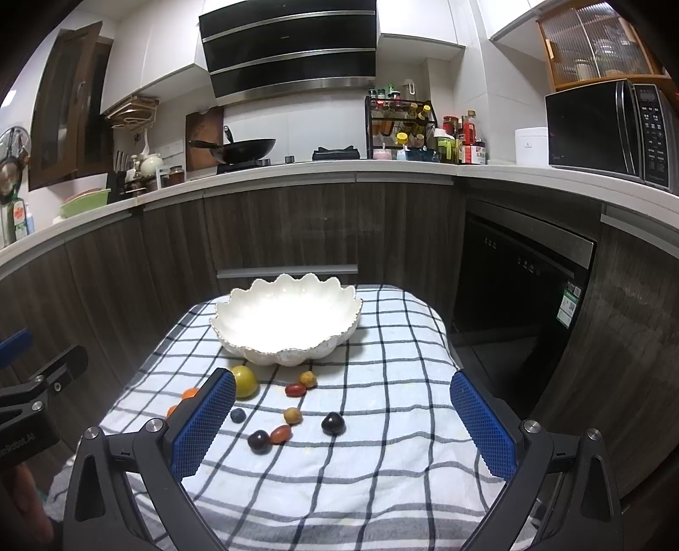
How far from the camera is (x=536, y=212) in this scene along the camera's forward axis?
0.44 metres

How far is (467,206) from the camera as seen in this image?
816 mm

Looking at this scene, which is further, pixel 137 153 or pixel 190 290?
pixel 137 153

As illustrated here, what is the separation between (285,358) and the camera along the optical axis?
1.199 feet

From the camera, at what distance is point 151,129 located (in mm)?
1121

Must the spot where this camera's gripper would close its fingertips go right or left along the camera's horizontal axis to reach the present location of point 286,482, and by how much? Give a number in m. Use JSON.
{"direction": "left", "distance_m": 0.063}

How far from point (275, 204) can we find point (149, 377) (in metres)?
0.71

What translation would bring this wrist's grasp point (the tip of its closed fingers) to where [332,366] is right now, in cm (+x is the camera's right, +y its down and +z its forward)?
(-1.7, 8.4, 28.7)

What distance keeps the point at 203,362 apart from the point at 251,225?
635 mm

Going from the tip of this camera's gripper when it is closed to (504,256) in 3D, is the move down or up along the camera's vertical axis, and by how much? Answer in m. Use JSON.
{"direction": "up", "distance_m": 0.137}

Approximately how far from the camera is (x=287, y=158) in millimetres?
912

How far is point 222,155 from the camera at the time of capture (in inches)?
38.89

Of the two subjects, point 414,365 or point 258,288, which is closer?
point 414,365

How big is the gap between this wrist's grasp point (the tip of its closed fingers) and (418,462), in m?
0.20

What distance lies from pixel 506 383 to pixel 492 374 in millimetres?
82

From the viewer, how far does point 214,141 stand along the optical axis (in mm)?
1218

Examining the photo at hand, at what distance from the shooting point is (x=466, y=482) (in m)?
0.19

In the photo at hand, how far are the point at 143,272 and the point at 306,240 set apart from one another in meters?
0.79

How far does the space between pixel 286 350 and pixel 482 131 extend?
43.60 inches

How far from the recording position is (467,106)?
0.88 metres

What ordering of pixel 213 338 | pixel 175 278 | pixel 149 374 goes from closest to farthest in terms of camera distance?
1. pixel 149 374
2. pixel 213 338
3. pixel 175 278

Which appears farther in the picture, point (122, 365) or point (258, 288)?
point (122, 365)

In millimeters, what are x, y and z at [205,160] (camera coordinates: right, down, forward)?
(-820, -797, 1264)

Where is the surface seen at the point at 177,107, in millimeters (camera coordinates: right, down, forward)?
(-1039, -1169, 1087)

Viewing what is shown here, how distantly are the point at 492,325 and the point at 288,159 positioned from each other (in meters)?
0.94

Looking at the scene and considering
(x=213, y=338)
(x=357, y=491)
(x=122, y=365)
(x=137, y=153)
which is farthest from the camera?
(x=137, y=153)

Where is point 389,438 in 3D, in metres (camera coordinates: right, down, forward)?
(0.057, 0.177, 0.279)
